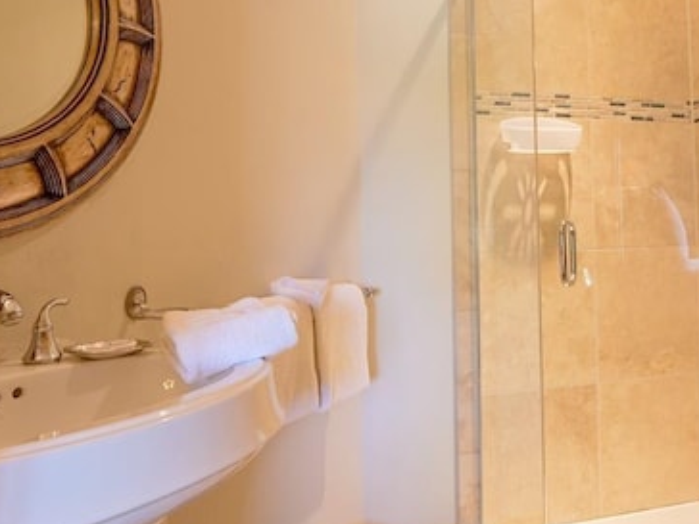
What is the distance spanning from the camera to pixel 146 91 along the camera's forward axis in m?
1.30

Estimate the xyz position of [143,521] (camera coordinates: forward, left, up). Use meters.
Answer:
(0.80, 0.24, -0.31)

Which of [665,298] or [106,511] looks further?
[665,298]

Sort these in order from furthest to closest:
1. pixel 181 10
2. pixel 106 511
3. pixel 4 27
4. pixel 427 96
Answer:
pixel 427 96 > pixel 181 10 > pixel 4 27 > pixel 106 511

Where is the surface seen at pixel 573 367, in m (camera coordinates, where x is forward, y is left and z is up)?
(1.88, -0.74, -0.35)

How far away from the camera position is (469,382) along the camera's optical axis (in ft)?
6.17

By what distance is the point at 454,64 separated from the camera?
5.86ft

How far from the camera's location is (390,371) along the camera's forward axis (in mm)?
1833

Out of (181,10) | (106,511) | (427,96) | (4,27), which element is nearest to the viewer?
(106,511)

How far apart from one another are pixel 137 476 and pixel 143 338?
601mm

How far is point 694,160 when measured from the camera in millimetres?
1805

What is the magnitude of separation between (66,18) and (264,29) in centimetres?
46

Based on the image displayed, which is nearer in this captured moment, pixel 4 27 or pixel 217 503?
pixel 4 27

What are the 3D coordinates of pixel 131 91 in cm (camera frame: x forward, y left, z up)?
(128, 44, 36)

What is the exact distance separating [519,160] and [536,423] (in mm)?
839

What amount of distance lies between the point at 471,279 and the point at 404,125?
53 centimetres

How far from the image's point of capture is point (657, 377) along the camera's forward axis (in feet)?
6.25

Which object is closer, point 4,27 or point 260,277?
point 4,27

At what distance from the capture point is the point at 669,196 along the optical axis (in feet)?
6.02

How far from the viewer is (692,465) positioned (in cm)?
189

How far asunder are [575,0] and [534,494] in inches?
62.8

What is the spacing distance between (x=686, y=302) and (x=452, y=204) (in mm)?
881

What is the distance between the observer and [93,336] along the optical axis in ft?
4.14
